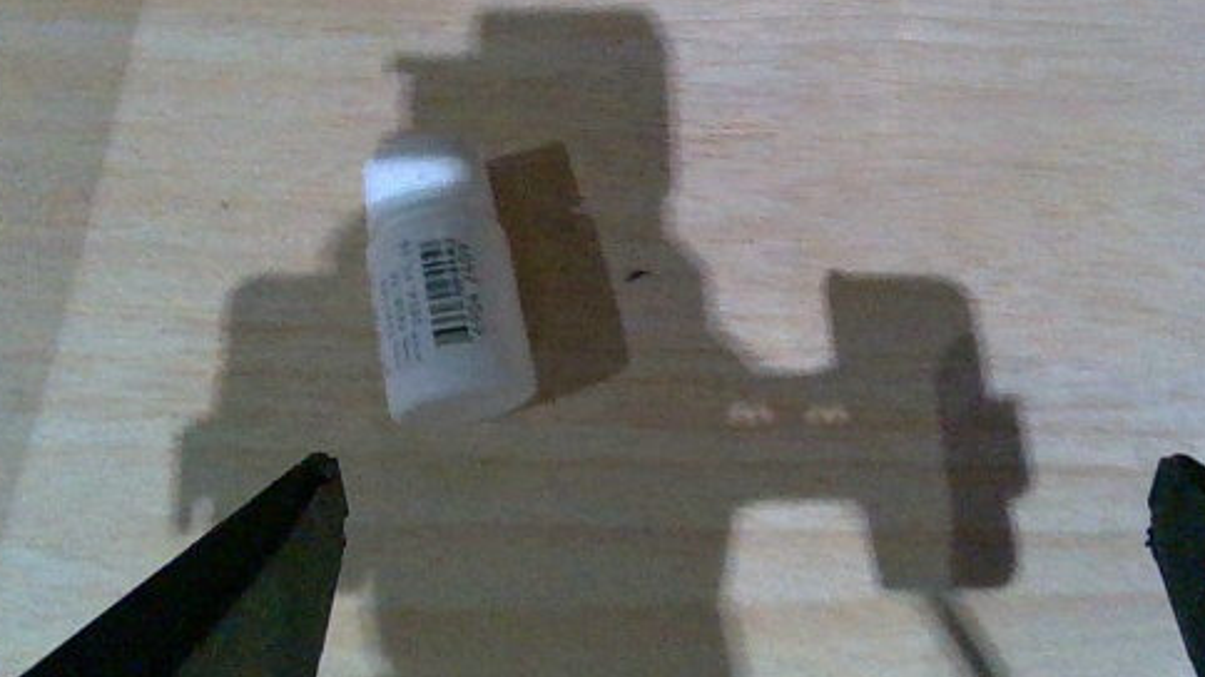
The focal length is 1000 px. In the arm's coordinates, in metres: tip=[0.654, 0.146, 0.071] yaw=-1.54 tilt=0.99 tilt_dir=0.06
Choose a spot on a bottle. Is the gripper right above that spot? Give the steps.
Bottle: at (449, 287)
Spot straight below the gripper: (713, 631)
Error right in the picture ≈ -0.052 m
Error up in the picture ≈ 0.061 m
Picture right, in the arm's axes = (cos(yaw), sin(yaw)) = (cos(-1.54), sin(-1.54)) = (0.031, -1.000)
Picture up, in the arm's axes = (-sin(yaw), cos(yaw)) = (1.000, 0.031)
Move = error right × picture right + error up × picture up = -0.052 × (0.031, -1.000) + 0.061 × (1.000, 0.031) = (0.059, 0.054) m
Goal = tip + move = (0.654, 0.146) + (0.059, 0.054) = (0.713, 0.200) m
Length of the move = √(0.059² + 0.054²) = 0.080 m
Lined up (within 0.02 m)? 0.080 ≥ 0.02, so no
